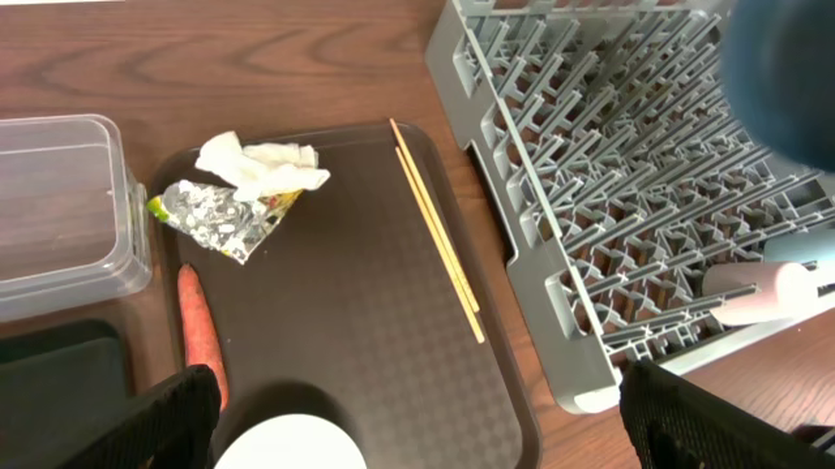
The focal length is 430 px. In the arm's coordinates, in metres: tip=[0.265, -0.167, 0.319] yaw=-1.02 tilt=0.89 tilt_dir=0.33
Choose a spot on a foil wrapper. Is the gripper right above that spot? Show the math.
Foil wrapper: at (227, 223)
Going straight down, the gripper lands at: (321, 407)
Gap right in the picture ≈ -0.105 m
Gap up in the picture ≈ 0.161 m
Picture right, in the arm's axes = (cos(yaw), sin(yaw)) = (cos(-1.02), sin(-1.02)) = (0.523, -0.852)
Picture up, in the arm's axes = (-sin(yaw), cos(yaw)) = (0.852, 0.523)
Move = gap right × picture right + gap up × picture up = -0.105 × (0.523, -0.852) + 0.161 × (0.852, 0.523) = (0.082, 0.174) m
Target = tip + move = (0.265, -0.167) + (0.082, 0.174) = (0.347, 0.007) m
Length of the move = √(0.082² + 0.174²) = 0.192 m
Lined up (within 0.02 m)? 0.192 ≥ 0.02, so no
